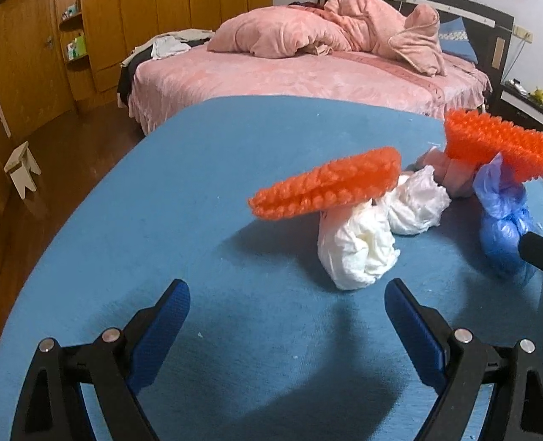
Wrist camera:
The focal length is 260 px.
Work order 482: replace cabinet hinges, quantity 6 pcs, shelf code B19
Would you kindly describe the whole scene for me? Dark gripper fingers reach in over a blue surface that holds several twisted white, pale pink and blue bundles, along with bright orange pieces. Behind it is a bed with pink bedding, and there is wooden furniture and a small stool on the left.
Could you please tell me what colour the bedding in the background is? The bedding in the background is pink.
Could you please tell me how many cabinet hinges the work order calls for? The work order calls for 6 pcs of cabinet hinges.
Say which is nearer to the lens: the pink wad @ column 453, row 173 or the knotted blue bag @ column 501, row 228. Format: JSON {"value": "knotted blue bag"}
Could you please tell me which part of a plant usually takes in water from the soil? The roots usually take in water from the soil.
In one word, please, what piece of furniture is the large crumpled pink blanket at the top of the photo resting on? Bed
